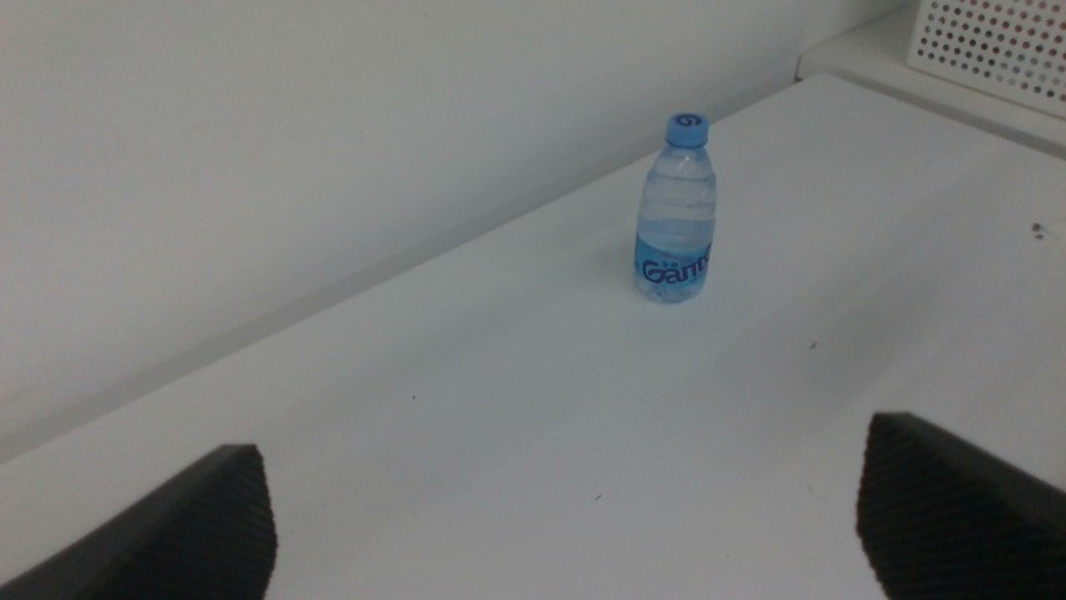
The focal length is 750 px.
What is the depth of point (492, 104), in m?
0.703
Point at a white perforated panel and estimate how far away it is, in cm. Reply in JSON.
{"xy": [991, 40], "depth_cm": 88.3}
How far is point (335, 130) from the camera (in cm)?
61.6
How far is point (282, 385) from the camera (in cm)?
59.2
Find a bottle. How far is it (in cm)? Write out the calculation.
Position in the image: (677, 217)
Endpoints: (662, 302), (694, 113)
Apparent span = sqrt((694 - 662)^2 + (302 - 113)^2) = 192 px
Physical span: about 15.7 cm
Depth = focal length * physical span / apparent span = 750 * 15.7 / 192 = 61.3 cm
